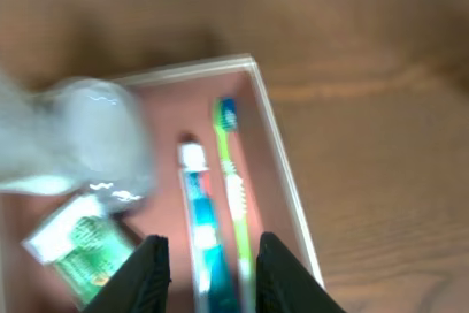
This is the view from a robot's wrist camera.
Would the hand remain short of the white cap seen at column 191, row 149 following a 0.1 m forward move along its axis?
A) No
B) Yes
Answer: B
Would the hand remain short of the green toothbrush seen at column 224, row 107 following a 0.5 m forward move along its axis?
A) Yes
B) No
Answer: B
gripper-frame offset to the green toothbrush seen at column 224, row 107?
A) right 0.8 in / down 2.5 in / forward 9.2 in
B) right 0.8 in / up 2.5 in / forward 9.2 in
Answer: A
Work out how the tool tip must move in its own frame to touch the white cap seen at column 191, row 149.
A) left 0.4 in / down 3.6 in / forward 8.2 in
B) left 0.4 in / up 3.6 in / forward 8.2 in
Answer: A
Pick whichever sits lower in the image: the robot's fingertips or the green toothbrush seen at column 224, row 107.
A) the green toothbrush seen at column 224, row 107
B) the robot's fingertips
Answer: B
